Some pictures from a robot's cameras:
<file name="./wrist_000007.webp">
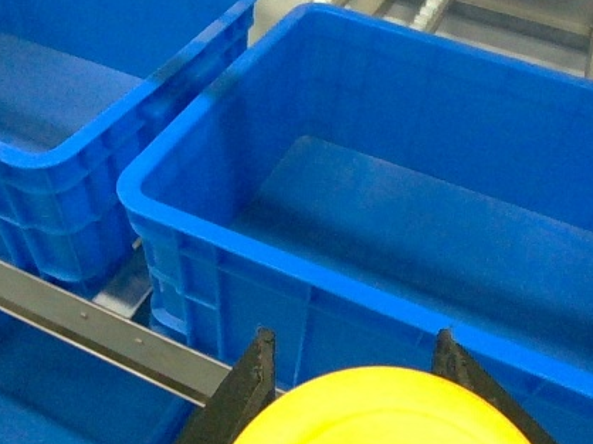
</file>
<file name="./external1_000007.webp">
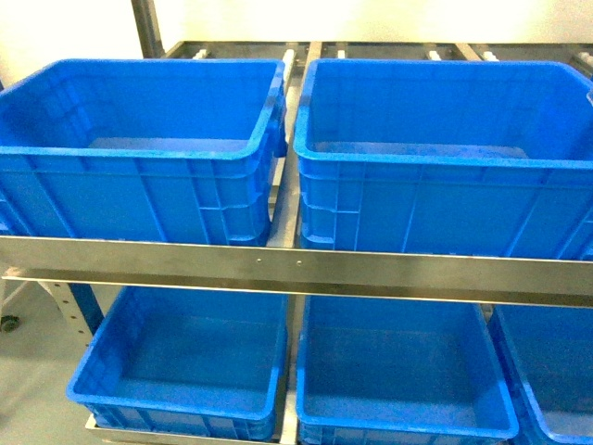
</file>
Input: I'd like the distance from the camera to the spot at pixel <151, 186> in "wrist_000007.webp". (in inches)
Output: 14.9
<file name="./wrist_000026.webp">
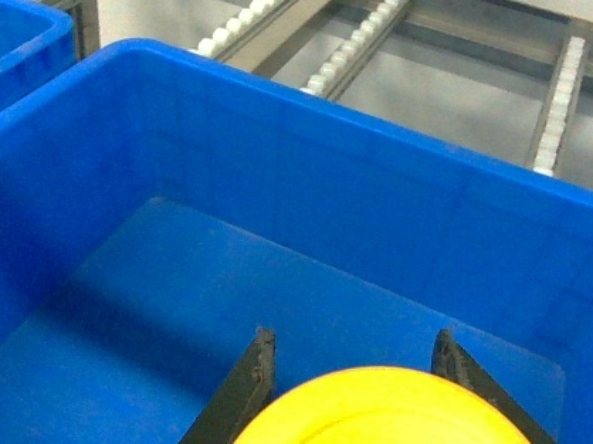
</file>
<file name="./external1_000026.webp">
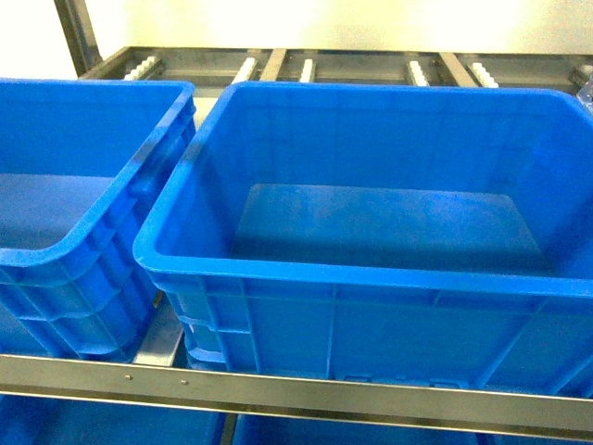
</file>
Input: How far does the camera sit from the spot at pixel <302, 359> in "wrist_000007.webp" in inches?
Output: 15.3
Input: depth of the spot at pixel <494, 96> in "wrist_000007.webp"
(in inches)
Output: 21.1
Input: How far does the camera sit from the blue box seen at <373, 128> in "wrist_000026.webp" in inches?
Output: 15.0
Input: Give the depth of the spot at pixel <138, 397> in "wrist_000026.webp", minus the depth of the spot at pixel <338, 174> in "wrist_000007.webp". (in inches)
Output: -8.5
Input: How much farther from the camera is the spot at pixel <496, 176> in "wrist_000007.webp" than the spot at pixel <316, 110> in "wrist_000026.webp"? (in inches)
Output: 8.0
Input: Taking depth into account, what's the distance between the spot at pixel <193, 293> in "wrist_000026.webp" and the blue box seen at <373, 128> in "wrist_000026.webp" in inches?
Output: 7.9
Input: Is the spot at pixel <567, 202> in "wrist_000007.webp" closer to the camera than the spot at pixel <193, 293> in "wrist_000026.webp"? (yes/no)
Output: no
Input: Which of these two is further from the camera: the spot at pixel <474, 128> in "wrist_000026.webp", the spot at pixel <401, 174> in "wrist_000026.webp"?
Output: spot at pixel <474, 128> in "wrist_000026.webp"
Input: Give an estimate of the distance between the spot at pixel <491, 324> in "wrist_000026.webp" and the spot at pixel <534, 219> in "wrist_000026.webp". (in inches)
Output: 4.5
